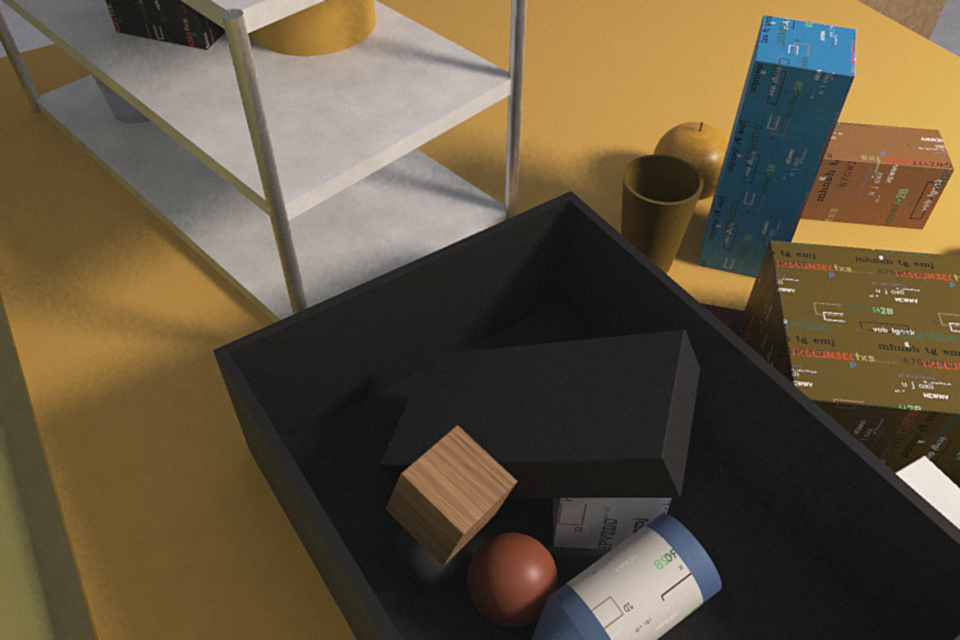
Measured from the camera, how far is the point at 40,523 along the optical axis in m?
0.68

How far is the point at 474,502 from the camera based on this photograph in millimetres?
474

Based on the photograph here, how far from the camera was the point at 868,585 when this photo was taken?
1.788 feet

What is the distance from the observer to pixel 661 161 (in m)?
0.74

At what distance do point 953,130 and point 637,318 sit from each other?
535 mm

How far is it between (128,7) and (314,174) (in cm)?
26.7

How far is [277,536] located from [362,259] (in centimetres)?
27.2

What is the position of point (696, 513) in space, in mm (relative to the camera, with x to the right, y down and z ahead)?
(157, 140, 606)

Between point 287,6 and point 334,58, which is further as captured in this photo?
point 334,58

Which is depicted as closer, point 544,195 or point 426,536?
point 426,536

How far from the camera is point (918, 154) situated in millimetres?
776

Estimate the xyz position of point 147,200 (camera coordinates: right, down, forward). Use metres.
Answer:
(-0.326, -0.117, 0.819)

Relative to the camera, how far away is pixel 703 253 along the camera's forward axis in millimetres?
769

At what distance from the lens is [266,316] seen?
737 millimetres

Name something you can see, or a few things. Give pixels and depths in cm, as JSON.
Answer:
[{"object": "ball", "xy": [511, 579], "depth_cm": 51.3}, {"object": "cup", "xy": [656, 218], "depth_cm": 70.5}]

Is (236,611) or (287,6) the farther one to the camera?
(236,611)

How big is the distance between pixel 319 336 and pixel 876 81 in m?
0.77

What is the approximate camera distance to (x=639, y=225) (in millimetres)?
720
